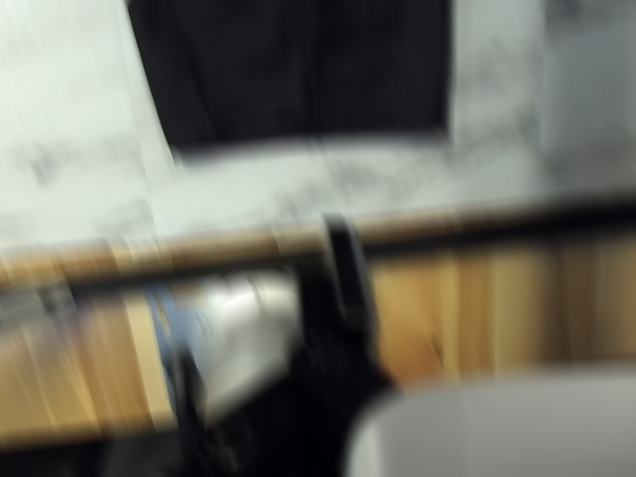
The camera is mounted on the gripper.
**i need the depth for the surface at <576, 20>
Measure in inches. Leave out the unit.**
18.1

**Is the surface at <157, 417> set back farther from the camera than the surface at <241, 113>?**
yep

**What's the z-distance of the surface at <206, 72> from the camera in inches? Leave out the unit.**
17.2

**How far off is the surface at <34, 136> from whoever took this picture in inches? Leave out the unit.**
17.5

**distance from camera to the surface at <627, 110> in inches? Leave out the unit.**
19.3

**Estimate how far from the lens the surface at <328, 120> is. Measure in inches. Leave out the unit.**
18.0

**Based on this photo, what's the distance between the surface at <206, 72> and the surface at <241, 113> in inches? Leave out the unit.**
1.5

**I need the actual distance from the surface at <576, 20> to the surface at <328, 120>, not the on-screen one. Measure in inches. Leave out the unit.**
7.6

